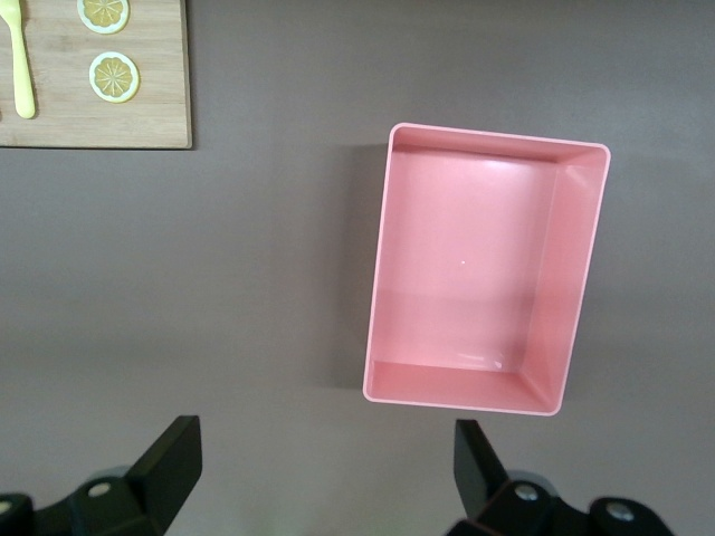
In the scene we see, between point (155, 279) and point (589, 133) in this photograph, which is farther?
point (155, 279)

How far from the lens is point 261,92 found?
54.5 cm

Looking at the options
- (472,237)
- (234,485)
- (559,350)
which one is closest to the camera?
(559,350)

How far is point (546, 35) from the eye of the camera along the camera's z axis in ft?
1.748

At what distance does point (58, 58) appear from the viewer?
0.526 meters

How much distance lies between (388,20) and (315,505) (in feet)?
2.250

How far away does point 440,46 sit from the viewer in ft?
1.756

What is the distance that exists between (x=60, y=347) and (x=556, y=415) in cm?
71.9

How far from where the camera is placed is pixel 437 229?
1.887 feet

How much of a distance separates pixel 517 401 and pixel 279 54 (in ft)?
1.727

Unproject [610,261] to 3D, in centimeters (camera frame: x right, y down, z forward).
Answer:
(34.1, -1.1, 58.5)

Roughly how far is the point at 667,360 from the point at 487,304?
27.6cm

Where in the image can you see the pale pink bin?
(570, 279)

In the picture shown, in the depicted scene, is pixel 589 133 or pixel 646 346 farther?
pixel 646 346

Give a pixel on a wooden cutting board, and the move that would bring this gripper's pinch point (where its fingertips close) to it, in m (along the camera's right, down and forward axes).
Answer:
[88, 122], offset (-0.332, -0.246, 0.377)

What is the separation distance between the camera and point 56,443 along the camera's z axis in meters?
0.635

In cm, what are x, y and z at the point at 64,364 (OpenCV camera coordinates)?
(-42.3, 13.6, 61.2)

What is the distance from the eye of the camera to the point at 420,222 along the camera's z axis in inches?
22.58

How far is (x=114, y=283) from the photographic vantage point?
59.1 centimetres
